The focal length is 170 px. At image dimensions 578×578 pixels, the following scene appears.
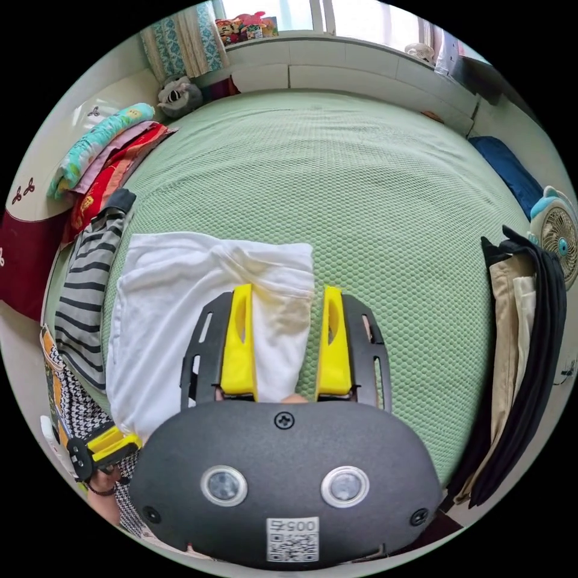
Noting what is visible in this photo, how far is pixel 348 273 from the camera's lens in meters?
0.182

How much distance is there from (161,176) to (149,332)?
40.4cm

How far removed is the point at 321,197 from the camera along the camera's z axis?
21.6 centimetres

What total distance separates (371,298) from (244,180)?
0.262 m

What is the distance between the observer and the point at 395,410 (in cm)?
13.5

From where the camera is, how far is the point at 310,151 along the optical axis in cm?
25.5

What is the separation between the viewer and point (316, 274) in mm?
183

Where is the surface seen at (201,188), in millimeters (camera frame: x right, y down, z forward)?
(-157, -187, 242)

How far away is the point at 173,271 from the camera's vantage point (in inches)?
7.34

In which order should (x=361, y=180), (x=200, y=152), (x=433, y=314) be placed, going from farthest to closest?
(x=200, y=152)
(x=361, y=180)
(x=433, y=314)

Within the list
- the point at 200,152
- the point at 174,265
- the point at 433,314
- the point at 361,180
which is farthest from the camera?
the point at 200,152

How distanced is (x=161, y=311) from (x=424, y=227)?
38.3 centimetres

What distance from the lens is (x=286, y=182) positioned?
22.9 centimetres

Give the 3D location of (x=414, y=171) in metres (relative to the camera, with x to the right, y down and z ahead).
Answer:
(0.246, -0.240, 0.226)

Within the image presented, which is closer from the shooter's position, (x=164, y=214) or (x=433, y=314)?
(x=433, y=314)

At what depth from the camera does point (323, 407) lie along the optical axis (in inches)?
1.85

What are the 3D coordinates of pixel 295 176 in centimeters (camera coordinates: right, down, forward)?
(0.9, -18.5, 23.1)

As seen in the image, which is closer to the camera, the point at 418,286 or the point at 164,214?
the point at 418,286

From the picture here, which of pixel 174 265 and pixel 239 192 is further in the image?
pixel 239 192

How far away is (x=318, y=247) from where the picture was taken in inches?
7.61

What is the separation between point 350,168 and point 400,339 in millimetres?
273

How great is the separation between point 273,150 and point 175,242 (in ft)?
0.842

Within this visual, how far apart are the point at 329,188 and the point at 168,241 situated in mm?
255
